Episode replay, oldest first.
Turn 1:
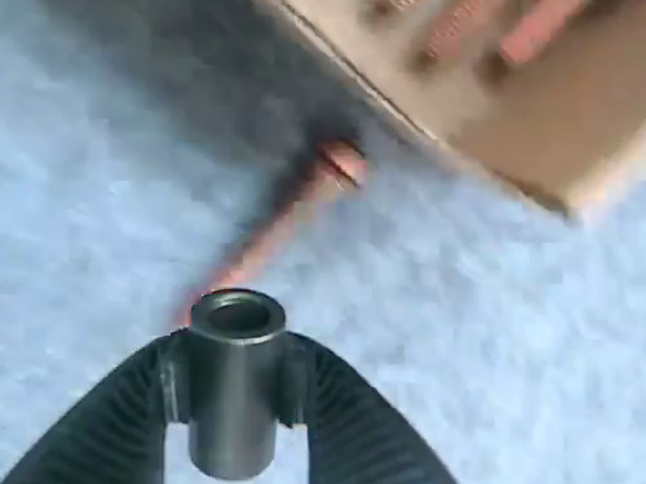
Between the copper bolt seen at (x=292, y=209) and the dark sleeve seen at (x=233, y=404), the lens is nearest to the dark sleeve.
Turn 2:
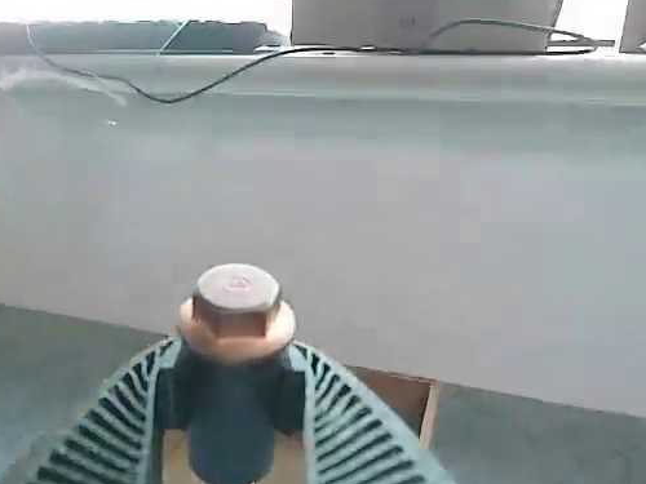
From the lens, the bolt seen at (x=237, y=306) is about 108 millimeters away.
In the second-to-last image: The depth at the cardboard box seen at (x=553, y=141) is 125 millimeters.
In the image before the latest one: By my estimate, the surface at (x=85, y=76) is 157 millimeters from the camera.
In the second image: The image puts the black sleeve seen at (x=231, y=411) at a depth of 114 millimeters.
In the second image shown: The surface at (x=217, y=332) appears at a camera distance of 110 millimeters.
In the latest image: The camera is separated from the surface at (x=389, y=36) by 414 millimeters.
